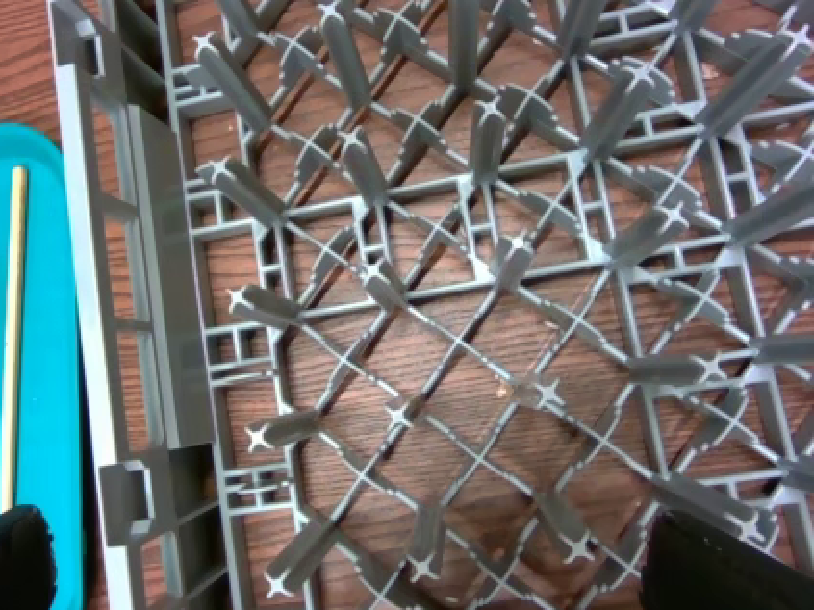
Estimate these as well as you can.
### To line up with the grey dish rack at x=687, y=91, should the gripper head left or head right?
right

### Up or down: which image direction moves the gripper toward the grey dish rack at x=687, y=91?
up

